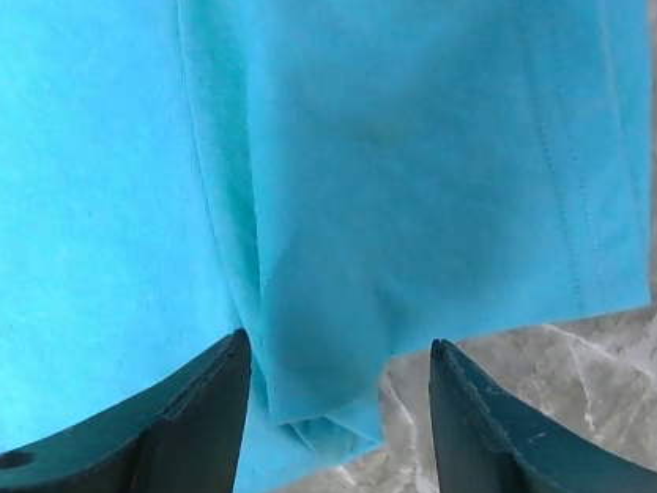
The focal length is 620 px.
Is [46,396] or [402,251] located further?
[46,396]

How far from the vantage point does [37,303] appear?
181 millimetres

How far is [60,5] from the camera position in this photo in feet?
0.505

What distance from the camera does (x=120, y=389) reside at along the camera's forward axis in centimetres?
19.0

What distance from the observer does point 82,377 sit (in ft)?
0.620

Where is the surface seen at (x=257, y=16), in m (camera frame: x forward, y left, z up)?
(0.152, 0.017, 0.055)

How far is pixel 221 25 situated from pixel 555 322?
12.3cm

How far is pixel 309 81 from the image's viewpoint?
0.509 feet

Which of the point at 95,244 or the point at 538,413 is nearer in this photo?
the point at 538,413

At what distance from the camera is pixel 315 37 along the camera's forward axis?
15.3 centimetres

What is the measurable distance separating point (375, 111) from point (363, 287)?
4.7cm

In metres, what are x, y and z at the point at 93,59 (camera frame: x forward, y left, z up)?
(0.158, 0.058, 0.046)

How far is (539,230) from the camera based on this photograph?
0.551 feet

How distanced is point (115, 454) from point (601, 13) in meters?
0.144

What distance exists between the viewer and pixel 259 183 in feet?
0.520

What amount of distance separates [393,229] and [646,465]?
12.2cm

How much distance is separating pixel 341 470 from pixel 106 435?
0.128m

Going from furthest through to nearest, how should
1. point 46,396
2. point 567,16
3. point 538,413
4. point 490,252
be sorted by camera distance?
point 46,396 > point 490,252 > point 567,16 > point 538,413

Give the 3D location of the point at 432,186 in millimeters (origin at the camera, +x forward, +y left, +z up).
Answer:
(164, -28, 16)

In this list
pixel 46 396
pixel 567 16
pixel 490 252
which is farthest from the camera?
pixel 46 396

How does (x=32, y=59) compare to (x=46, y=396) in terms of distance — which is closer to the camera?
(x=32, y=59)

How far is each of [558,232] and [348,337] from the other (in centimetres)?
6.5

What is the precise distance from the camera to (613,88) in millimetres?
155
